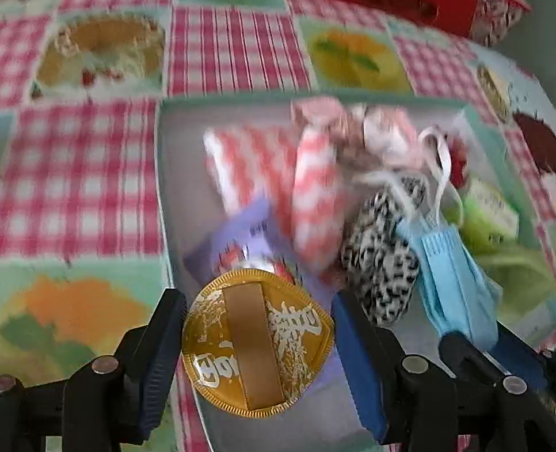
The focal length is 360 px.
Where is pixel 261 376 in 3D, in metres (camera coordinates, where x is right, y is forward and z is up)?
(-0.005, 0.108, -0.049)

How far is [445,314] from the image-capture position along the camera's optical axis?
0.171 m

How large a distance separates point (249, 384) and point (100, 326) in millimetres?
114

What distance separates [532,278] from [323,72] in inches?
9.54

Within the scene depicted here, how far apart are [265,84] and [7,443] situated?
0.934 feet

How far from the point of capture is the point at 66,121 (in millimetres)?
218

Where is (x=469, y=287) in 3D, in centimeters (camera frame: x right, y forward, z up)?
(10.2, 16.7, -3.3)

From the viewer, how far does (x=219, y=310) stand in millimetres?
111

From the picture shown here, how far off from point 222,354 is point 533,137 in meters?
0.466

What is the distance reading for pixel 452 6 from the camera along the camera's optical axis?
0.460m

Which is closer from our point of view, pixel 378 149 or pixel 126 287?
pixel 126 287

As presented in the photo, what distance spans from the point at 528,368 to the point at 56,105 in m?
0.359

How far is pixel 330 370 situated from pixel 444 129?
0.249 meters

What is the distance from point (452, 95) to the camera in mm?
347

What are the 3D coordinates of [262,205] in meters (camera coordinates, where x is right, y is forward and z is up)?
(-0.008, 0.179, 0.010)

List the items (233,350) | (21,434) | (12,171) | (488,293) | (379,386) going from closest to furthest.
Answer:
(21,434) < (379,386) < (233,350) < (488,293) < (12,171)

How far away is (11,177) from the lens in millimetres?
192

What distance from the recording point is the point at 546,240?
0.298 metres

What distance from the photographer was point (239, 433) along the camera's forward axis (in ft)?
0.561

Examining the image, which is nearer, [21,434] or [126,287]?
[21,434]

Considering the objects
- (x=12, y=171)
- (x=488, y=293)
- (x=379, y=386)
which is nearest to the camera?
(x=379, y=386)

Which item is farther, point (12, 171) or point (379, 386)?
point (12, 171)

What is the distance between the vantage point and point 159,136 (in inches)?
7.89
